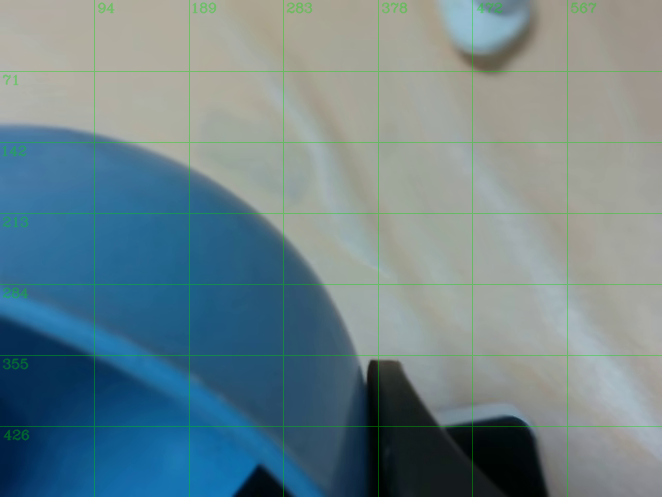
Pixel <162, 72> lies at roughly 36.2cm from the camera.
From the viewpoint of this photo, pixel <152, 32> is 36.1cm away.
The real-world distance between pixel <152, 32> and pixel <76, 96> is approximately 5.8cm.
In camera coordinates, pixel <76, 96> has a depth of 36.8cm.
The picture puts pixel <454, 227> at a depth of 35.1cm.
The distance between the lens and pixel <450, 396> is 35.7cm.
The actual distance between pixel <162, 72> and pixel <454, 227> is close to 18.7cm.
